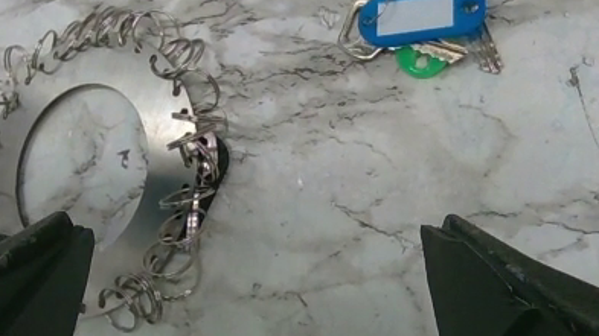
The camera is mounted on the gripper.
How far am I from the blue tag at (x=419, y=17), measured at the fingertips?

It measures 4.7 in.

